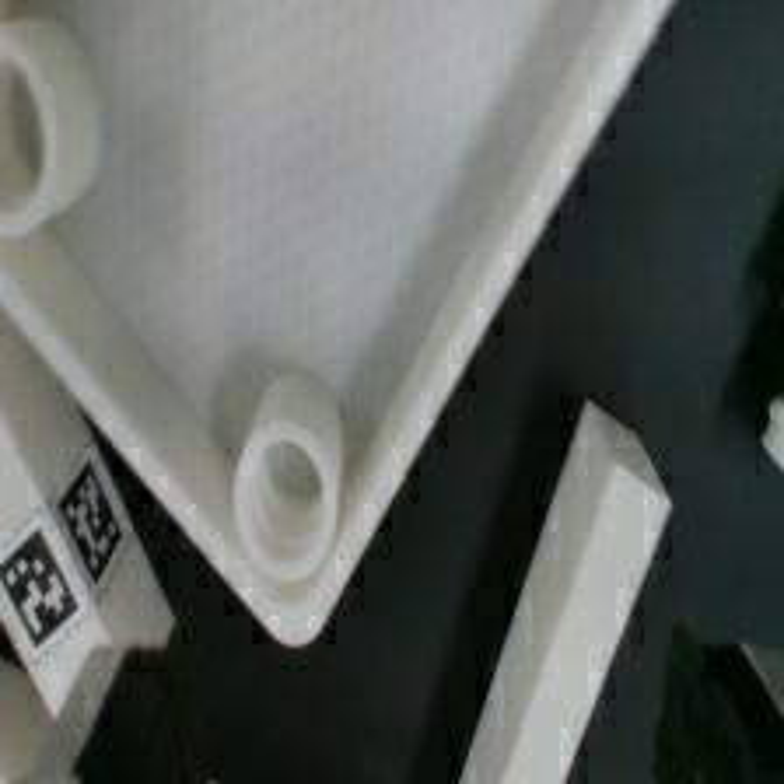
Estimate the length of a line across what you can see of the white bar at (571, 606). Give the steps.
Actual size ≈ 3.8 cm
Endpoints: (524, 591), (624, 624)
Size in pixels = √((624 - 524)² + (624 - 591)²) = 105 px
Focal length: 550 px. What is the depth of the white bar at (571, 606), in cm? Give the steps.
Depth = focal length · actual size / size in pixels = 550 · 3.8 / 105 = 19.9 cm
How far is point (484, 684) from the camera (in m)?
0.228
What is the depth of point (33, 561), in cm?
18.8
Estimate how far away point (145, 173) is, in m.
0.186
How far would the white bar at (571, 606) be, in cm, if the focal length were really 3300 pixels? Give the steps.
Depth = focal length · actual size / size in pixels = 3300 · 3.8 / 105 = 119.4 cm
